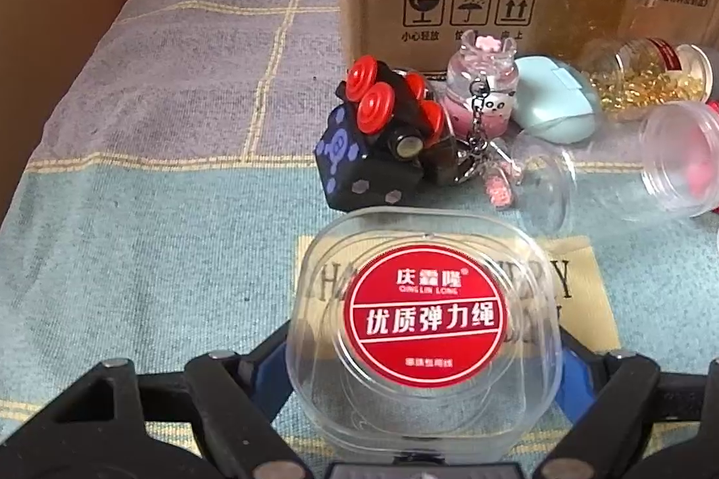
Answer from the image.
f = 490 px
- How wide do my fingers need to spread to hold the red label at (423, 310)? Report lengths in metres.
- 0.041 m
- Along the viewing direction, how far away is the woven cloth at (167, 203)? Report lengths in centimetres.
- 19.2 cm
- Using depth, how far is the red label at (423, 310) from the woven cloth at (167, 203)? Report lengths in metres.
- 0.134 m
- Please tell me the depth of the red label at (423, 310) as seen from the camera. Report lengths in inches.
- 4.8 in
